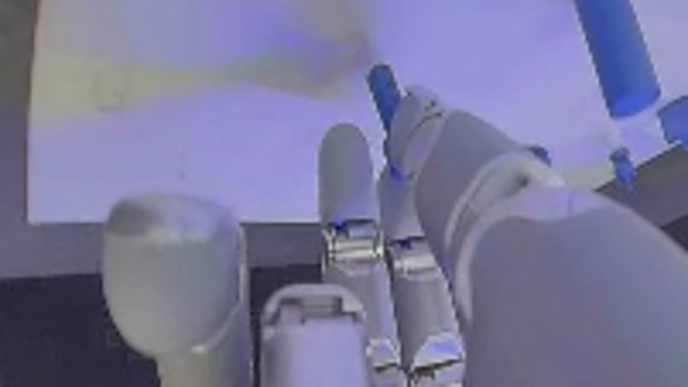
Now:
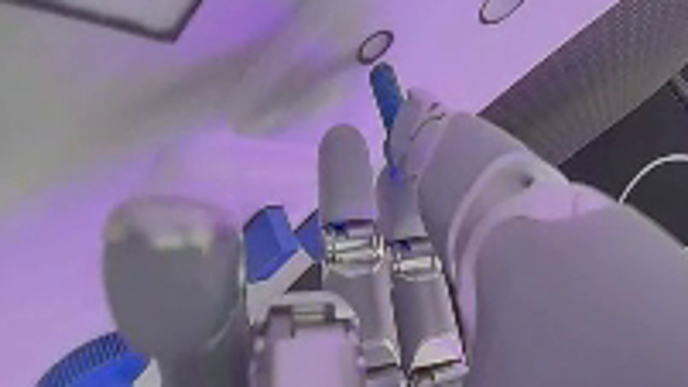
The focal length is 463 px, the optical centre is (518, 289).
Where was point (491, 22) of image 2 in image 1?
out of view
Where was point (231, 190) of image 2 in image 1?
[686, 69]
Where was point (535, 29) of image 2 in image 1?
out of view
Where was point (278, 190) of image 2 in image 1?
out of view
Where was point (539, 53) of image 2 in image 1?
out of view
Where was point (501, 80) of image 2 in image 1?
out of view
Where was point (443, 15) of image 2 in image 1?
out of view
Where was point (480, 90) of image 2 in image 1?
out of view
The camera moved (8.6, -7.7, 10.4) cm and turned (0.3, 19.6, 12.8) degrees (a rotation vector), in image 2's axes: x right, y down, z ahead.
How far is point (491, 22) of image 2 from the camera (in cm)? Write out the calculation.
Same point in image 1: out of view, so can't triangulate
Depth ≈ 16.7 cm
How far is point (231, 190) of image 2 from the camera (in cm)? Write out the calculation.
Same point in image 1: (686, 69)
Lens distortion: too large to triangulate
Depth ≈ 14.3 cm
